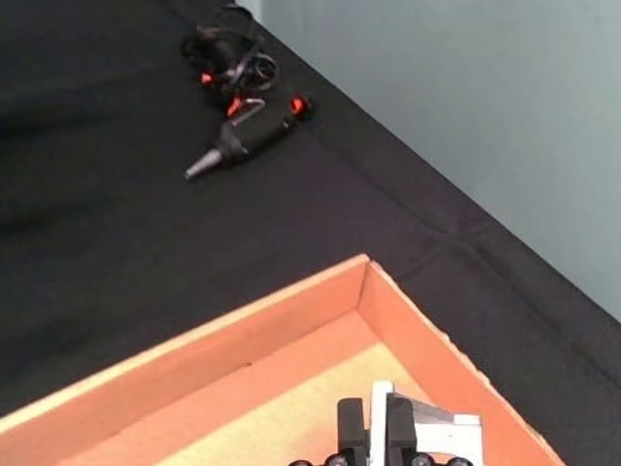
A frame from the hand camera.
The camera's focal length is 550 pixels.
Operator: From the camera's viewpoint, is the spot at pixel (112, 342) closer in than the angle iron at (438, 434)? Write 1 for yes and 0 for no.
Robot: 0
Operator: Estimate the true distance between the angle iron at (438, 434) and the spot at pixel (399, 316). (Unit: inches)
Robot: ~4.7 inches
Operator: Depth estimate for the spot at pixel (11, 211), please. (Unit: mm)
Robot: Somewhere near 319 millimetres.
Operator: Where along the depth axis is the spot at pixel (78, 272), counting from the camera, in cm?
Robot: Roughly 29.6 centimetres from the viewpoint.
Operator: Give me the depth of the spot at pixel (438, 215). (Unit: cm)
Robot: Close to 36.1 centimetres.
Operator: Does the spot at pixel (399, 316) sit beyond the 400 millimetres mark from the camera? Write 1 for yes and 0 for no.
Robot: 0
